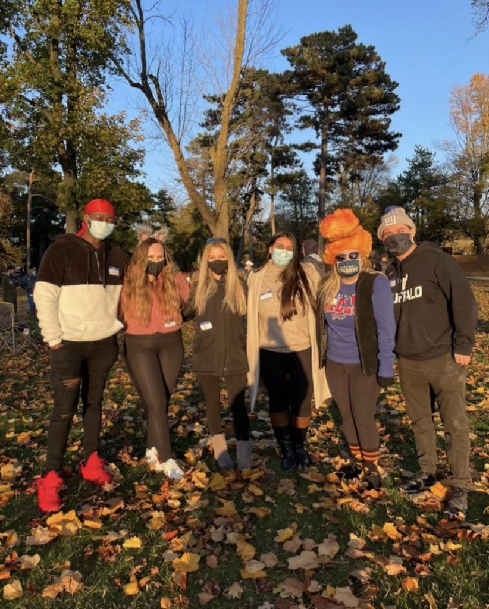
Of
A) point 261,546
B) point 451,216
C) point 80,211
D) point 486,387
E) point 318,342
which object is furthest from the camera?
point 451,216

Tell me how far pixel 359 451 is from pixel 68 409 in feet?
7.92

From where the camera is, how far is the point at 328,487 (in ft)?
12.9

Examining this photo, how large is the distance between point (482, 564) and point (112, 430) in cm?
403

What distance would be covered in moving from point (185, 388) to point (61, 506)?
158 inches

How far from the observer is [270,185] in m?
36.2

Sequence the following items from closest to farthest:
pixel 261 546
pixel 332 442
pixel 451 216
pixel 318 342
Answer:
pixel 261 546 < pixel 318 342 < pixel 332 442 < pixel 451 216

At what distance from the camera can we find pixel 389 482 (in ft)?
13.1

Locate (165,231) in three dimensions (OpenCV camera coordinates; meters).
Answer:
(-0.80, -0.74, 4.87)

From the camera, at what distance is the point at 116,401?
6.99 meters

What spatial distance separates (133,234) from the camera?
106ft

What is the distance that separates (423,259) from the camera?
373 cm

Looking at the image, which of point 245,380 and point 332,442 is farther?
point 332,442

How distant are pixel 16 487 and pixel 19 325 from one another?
8.53m

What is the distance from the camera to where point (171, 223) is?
157 ft

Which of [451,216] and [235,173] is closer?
[235,173]

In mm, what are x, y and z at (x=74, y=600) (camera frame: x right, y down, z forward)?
(-947, 1653, 2666)

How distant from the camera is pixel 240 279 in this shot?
170 inches

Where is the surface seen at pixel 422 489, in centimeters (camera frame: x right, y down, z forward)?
(140, 146, 378)

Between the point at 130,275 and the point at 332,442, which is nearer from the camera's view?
the point at 130,275

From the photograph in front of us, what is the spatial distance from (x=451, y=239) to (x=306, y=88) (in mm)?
22636

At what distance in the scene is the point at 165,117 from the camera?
46.8 ft

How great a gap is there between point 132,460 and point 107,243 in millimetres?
2079
